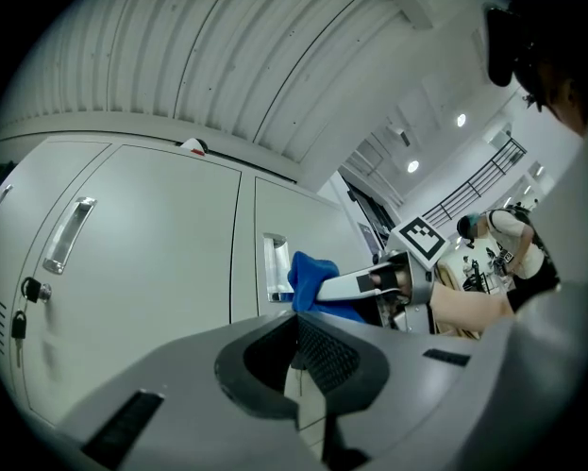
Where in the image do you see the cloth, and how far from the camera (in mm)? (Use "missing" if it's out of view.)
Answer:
column 310, row 274, 171 mm
